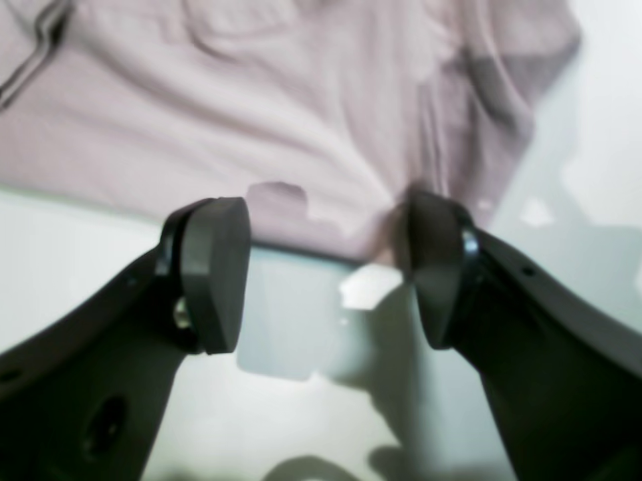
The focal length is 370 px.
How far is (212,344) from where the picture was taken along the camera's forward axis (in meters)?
0.088

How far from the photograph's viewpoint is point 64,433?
0.055 m

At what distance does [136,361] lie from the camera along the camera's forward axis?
0.236 ft

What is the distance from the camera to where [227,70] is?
0.479ft

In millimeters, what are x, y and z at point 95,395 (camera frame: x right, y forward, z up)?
(-38, 61, -26)

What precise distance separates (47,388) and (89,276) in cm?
12.7

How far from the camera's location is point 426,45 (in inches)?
5.46

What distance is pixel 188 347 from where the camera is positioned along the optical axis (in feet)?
0.296

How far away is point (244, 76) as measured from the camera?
145 mm

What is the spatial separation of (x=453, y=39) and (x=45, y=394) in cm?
15.9

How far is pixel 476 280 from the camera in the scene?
81 millimetres

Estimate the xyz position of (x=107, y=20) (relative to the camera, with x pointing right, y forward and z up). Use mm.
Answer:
(-87, 148, 89)

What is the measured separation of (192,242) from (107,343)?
26mm

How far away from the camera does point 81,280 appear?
0.163m

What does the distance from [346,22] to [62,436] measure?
0.502 feet

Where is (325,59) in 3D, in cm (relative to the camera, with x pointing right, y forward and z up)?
(0.2, 14.3, 7.1)

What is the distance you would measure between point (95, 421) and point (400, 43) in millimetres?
148
